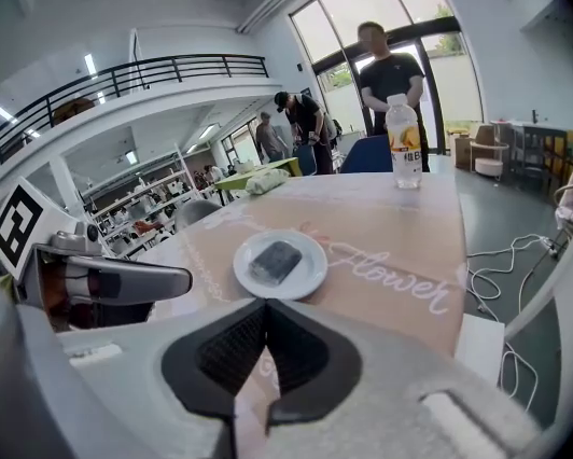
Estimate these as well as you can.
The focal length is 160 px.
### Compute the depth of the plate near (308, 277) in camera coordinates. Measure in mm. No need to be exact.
194

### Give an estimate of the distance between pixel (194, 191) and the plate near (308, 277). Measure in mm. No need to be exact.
3048

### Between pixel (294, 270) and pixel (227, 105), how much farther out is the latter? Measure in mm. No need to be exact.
2912

